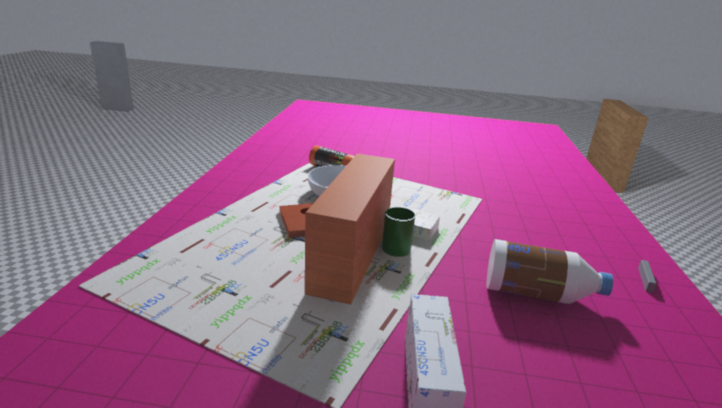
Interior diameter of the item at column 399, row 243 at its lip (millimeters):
45
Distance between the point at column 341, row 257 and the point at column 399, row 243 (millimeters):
153
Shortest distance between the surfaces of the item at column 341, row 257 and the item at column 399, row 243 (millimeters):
5
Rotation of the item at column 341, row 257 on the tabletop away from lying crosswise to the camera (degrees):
75
